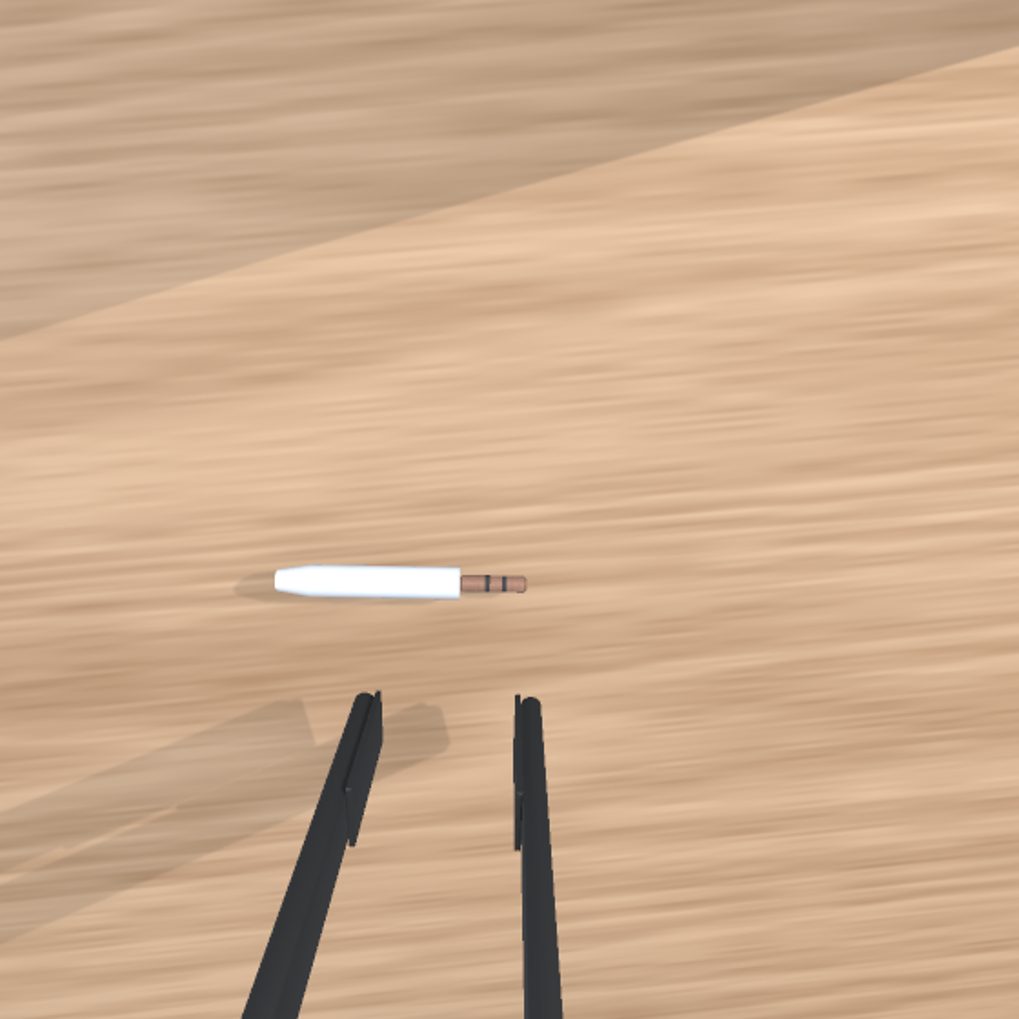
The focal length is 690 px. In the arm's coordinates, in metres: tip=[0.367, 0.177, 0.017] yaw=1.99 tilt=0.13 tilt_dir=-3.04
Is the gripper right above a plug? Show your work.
Plug: pixel (390, 581)
Where the gripper would land: (450, 694)
Gap right in the picture: about -0.012 m
Gap up in the picture: about 0.028 m
Picture right, in the arm's axes = (cos(yaw), sin(yaw)) = (cos(1.99), sin(1.99)) = (-0.407, 0.913)
Picture up, in the arm's axes = (-sin(yaw), cos(yaw)) = (-0.913, -0.407)
Move = gap right * picture right + gap up * picture up = -0.012 * (-0.407, 0.913) + 0.028 * (-0.913, -0.407) = (-0.021, -0.022) m
Target = tip + move = (0.367, 0.177) + (-0.021, -0.022) = (0.346, 0.155) m
Length of the move = sqrt((-0.021)^2 + (-0.022)^2) = 0.030 m
Lined up (within 0.02 m)? 0.030 >= 0.02, so no
